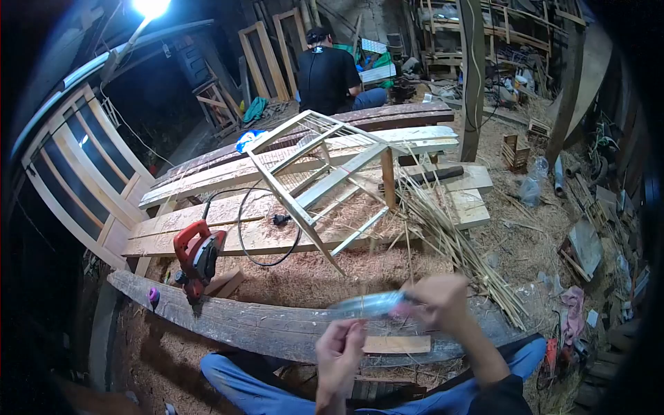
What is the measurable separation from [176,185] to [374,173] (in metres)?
1.126

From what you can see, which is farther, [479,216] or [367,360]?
[479,216]

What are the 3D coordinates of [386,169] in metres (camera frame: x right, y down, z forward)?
(0.117, -0.090, 0.448)

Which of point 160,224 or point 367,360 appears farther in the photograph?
point 160,224

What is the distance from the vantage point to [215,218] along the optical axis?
29.00 inches

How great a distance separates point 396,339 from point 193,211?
0.917 metres

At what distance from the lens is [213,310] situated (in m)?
0.491

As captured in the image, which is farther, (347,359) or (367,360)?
(367,360)

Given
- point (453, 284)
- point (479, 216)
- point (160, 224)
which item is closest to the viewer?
point (453, 284)

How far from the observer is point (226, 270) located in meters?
1.041

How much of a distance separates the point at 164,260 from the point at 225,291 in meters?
1.057

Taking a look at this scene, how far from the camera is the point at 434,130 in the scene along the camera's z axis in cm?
73.7

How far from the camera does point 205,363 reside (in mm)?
393

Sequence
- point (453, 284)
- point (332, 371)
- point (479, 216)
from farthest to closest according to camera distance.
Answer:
point (479, 216) > point (453, 284) > point (332, 371)

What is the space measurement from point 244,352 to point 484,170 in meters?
0.980

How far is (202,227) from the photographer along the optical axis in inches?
23.21

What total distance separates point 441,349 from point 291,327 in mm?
330

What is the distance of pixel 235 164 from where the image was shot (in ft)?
3.071

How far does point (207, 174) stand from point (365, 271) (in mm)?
926

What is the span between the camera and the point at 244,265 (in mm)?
1030

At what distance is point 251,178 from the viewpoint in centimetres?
89.4

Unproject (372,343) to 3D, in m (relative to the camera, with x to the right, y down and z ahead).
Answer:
(0.077, 0.262, 0.353)

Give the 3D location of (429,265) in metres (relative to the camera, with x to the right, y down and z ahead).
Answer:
(0.453, 0.260, 0.905)
